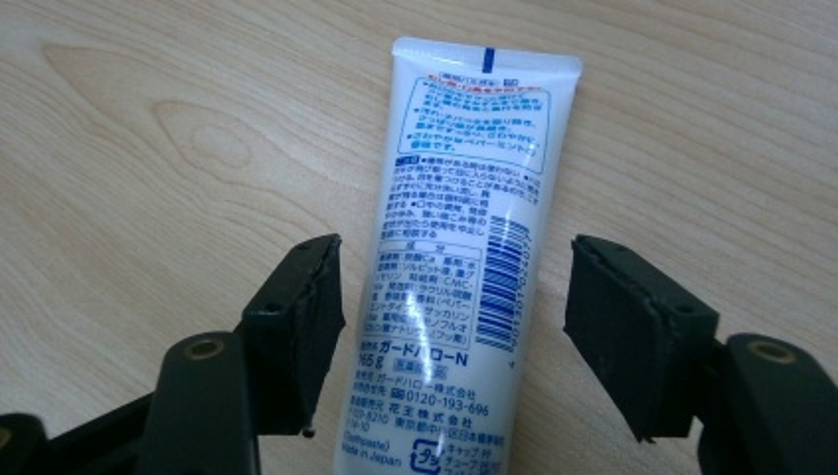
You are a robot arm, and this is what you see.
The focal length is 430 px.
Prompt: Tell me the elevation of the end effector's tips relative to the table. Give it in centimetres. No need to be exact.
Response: 2 centimetres

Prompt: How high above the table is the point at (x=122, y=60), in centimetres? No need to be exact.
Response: 0 centimetres

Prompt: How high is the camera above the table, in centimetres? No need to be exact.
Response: 13 centimetres

